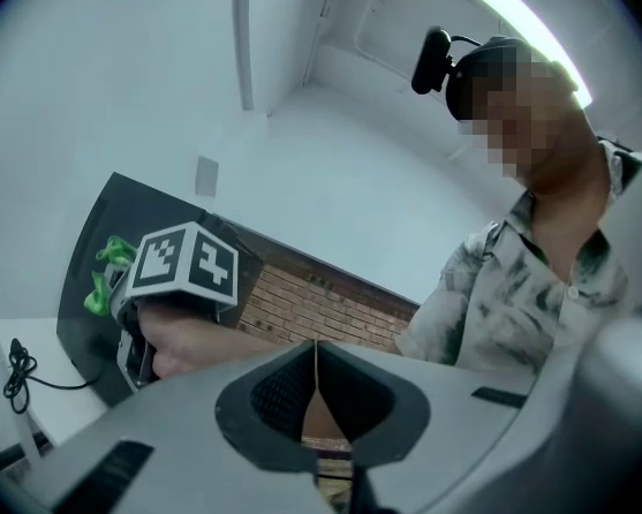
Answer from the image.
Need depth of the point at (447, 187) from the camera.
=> Estimated at 147.2 cm.
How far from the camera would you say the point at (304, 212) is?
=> Close to 107.8 cm.
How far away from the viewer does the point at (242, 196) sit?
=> Maybe 100.6 cm.
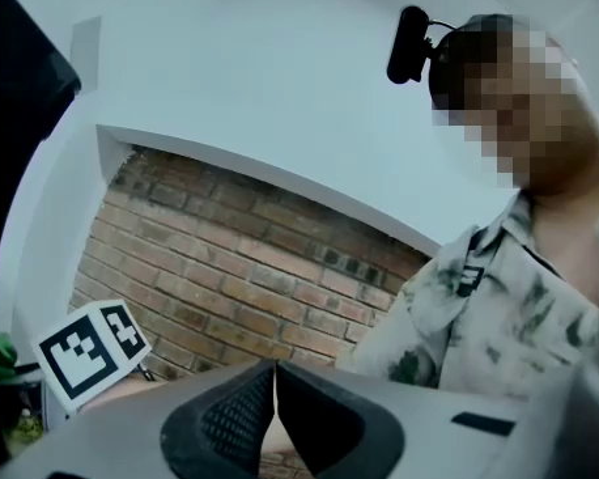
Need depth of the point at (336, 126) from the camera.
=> Estimated at 45.7 cm.
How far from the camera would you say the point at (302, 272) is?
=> Close to 52.4 cm.
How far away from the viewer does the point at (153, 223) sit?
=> Maybe 46.8 cm.
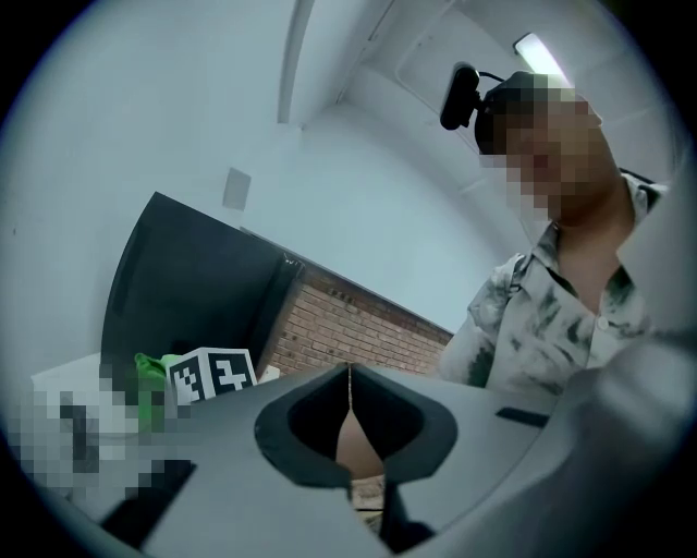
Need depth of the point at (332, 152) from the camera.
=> Estimated at 113.2 cm.
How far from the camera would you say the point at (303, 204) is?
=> Close to 102.1 cm.
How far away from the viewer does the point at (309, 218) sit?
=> Maybe 103.1 cm.
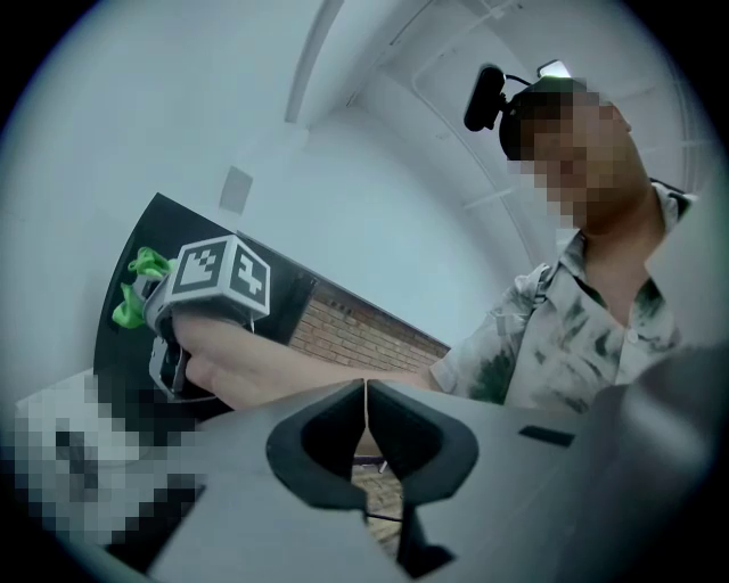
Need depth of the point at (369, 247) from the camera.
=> Estimated at 120.8 cm.
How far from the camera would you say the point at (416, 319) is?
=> Close to 140.5 cm.
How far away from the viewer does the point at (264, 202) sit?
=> Maybe 87.9 cm.
